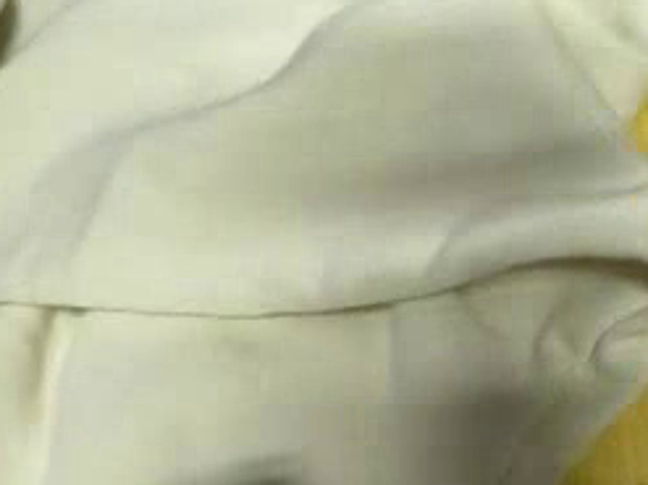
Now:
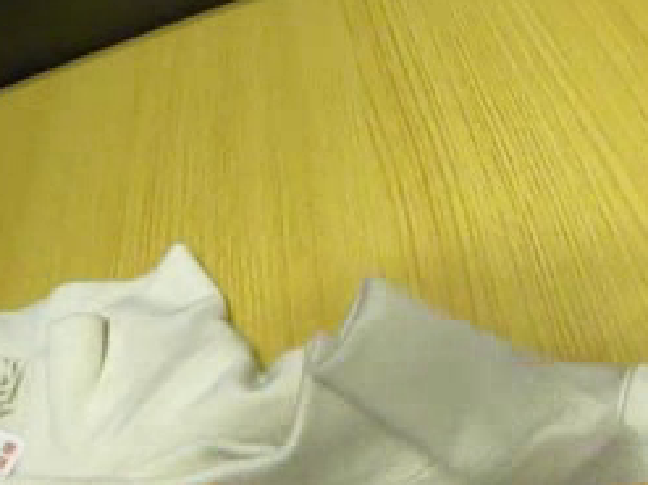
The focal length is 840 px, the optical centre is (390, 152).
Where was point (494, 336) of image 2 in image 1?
out of view
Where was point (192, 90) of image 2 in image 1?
out of view
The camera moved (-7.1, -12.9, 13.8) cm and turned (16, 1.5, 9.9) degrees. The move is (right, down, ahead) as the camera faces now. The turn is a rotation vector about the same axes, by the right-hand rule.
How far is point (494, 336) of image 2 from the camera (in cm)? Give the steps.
In image 1: out of view, so can't triangulate
Estimated depth ≈ 26.6 cm
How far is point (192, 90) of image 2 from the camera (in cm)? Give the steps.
In image 1: out of view, so can't triangulate
Estimated depth ≈ 44.2 cm
